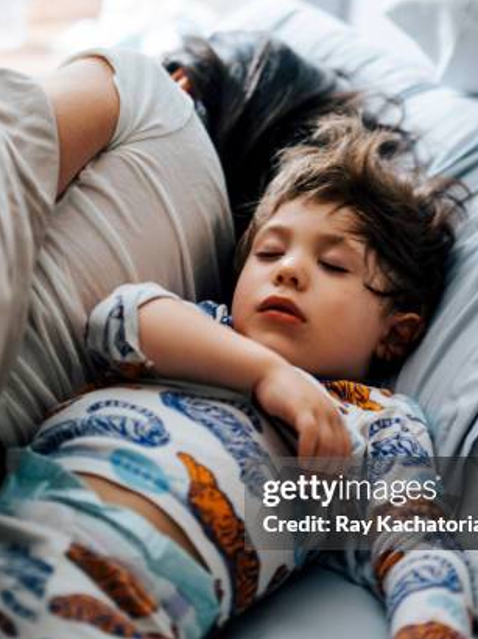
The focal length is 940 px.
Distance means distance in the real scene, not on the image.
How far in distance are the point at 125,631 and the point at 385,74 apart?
0.92m

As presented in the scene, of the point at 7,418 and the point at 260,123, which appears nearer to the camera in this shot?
the point at 7,418

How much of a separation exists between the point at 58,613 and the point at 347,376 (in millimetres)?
431

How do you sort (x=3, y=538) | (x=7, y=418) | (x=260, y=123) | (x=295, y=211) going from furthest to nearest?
(x=260, y=123) > (x=295, y=211) > (x=7, y=418) > (x=3, y=538)

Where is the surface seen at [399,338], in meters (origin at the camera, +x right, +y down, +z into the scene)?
(0.17, 0.02, 1.01)

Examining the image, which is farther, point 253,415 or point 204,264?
point 204,264

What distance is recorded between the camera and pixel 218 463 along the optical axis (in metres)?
0.78

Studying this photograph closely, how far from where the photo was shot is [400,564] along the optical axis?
77 cm

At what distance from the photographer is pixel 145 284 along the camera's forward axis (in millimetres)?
894

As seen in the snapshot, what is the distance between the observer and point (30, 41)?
250 centimetres

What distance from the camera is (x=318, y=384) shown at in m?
0.83

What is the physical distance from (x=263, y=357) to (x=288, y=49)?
514 mm

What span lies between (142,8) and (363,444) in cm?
155

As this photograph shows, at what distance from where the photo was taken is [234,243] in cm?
108

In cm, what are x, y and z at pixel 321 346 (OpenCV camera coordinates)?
(8, 3, 92)

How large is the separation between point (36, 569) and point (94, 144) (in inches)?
17.7

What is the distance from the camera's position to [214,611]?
722 millimetres

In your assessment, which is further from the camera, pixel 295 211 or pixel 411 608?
pixel 295 211

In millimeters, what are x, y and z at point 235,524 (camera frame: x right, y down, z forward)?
(-3, 166, 757)

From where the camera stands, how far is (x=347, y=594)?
0.82 metres

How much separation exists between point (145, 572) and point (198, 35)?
2.93 feet

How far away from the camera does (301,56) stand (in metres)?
1.20

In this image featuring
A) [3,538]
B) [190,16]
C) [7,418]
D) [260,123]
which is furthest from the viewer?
[190,16]
